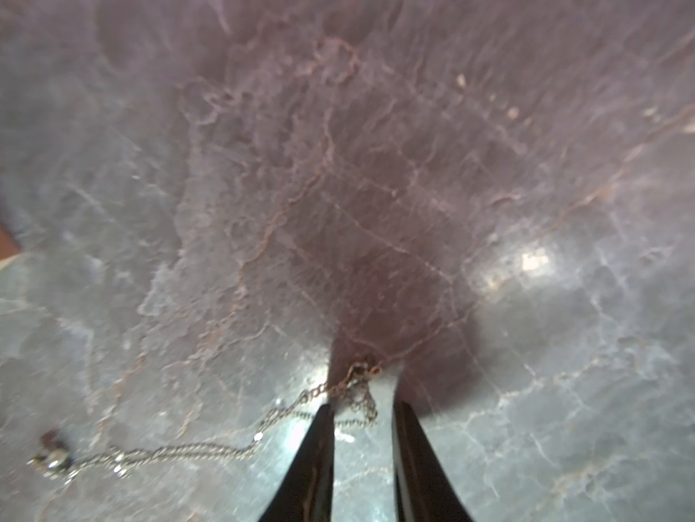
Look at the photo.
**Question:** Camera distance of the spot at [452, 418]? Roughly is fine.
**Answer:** 10 cm

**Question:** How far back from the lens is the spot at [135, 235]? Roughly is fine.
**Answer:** 9 cm

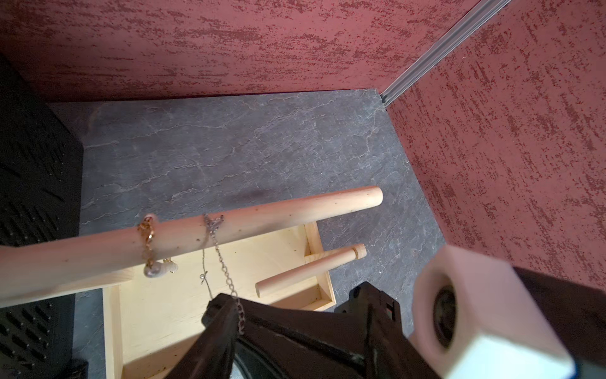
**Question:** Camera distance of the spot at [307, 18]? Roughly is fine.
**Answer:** 35 cm

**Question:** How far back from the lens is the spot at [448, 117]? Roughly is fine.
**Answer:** 60 cm

